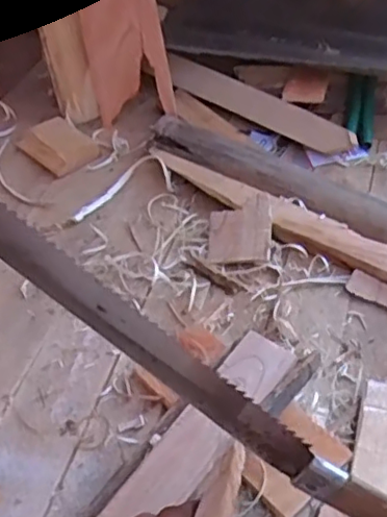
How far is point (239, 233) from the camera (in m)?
0.836
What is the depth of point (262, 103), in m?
1.012
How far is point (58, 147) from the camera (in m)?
0.957
